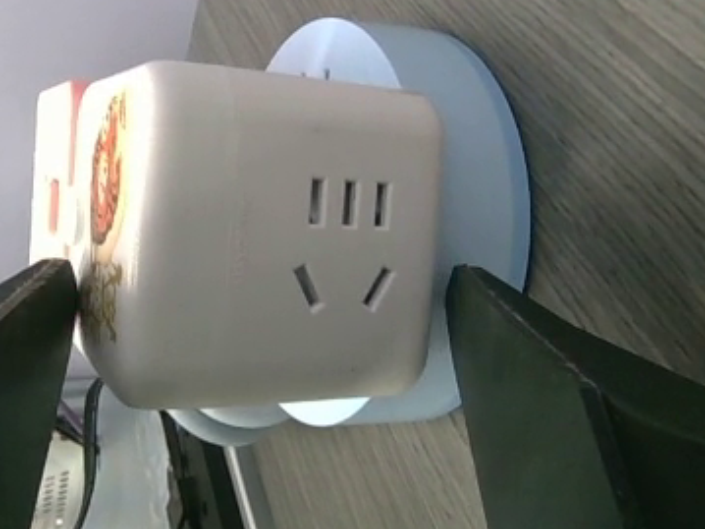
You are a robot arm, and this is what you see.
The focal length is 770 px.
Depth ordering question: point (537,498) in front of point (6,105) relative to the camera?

Yes

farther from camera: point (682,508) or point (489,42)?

point (489,42)

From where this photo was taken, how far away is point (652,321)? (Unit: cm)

13.5

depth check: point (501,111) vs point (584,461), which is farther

point (501,111)

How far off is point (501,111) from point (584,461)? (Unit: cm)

8.8

